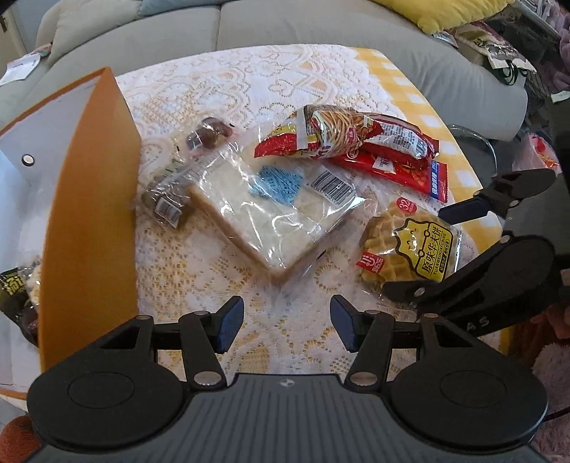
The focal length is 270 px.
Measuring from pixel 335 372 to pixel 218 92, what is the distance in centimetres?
36.9

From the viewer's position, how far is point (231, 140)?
27.4cm

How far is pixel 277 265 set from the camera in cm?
18.9

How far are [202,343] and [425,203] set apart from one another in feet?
0.84

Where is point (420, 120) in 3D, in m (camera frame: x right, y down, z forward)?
(0.192, -0.169, 0.319)

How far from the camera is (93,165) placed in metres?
0.16

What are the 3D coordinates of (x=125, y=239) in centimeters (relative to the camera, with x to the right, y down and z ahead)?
(-14.1, 0.1, 20.3)

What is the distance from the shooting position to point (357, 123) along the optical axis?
215mm

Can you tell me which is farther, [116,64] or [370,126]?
[116,64]

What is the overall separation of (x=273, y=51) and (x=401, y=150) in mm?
325

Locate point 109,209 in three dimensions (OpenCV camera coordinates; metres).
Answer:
(-0.143, -0.023, 0.181)

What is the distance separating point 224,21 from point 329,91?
454mm

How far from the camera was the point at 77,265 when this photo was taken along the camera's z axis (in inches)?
4.83

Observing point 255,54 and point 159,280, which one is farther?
point 255,54

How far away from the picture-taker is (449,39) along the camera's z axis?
1.784 ft

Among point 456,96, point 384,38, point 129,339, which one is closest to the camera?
point 129,339

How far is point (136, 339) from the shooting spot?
7.8 cm

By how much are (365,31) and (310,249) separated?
1.976 feet

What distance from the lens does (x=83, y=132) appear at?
0.472 feet

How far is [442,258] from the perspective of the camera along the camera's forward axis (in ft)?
0.61

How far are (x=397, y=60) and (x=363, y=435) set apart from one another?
690mm

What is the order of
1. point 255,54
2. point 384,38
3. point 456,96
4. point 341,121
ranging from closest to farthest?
point 341,121 → point 255,54 → point 384,38 → point 456,96

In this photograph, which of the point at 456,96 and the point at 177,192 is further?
the point at 456,96
